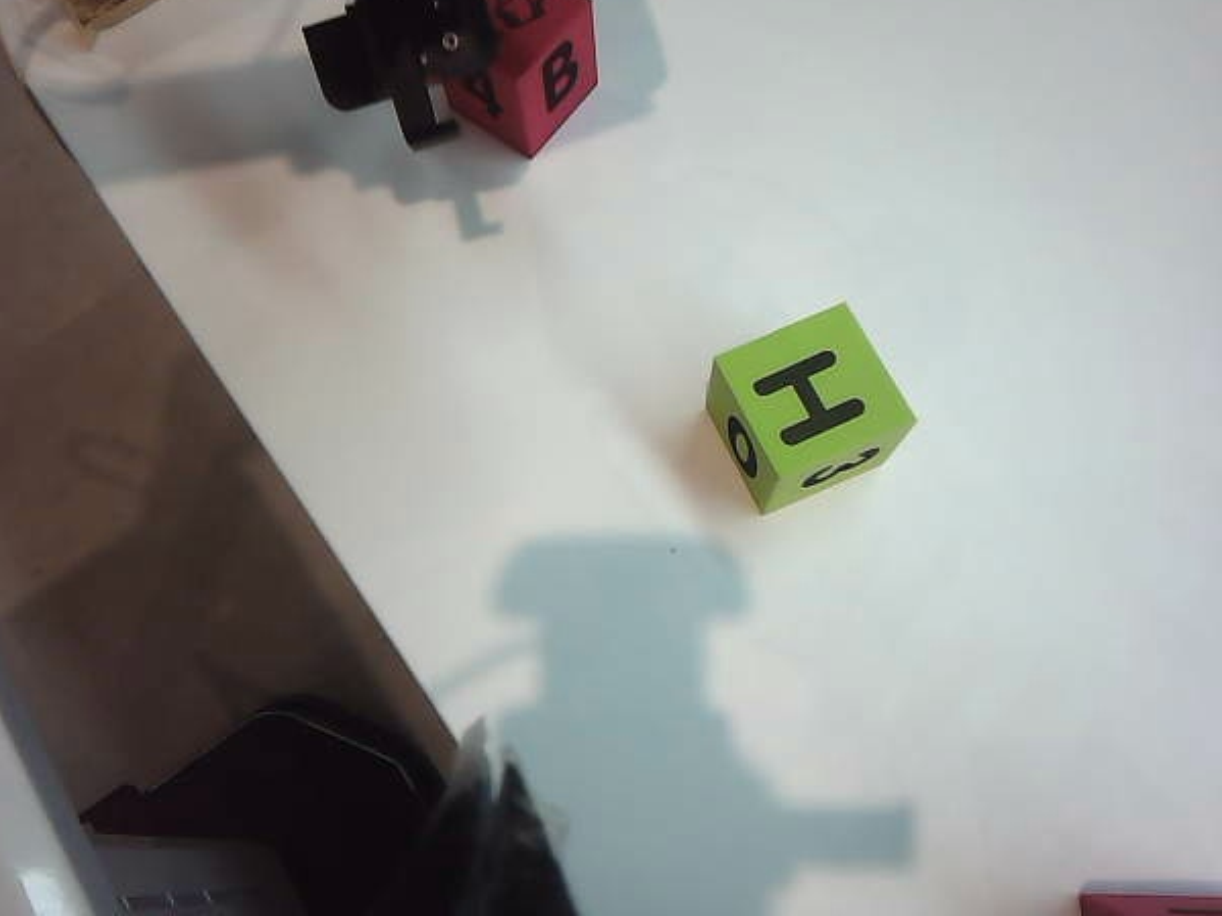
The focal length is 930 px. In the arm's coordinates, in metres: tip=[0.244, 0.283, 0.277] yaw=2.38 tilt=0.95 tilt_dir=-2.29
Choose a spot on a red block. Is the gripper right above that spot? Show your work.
Red block: pixel (531, 49)
Going straight down, the gripper lands at: (600, 804)
Error right in the image: about -0.029 m
Error up in the image: about 0.282 m
Image right, in the arm's axes = (cos(yaw), sin(yaw)) = (cos(2.38), sin(2.38)) = (-0.724, 0.690)
Image up, in the arm's axes = (-sin(yaw), cos(yaw)) = (-0.690, -0.724)
Move = error right * image right + error up * image up = -0.029 * (-0.724, 0.690) + 0.282 * (-0.690, -0.724) = (-0.174, -0.224) m
Goal = tip + move = (0.244, 0.283) + (-0.174, -0.224) = (0.070, 0.059) m
Distance to move = sqrt((-0.174)^2 + (-0.224)^2) = 0.284 m
Lined up (within 0.02 m)? 0.284 >= 0.02, so no
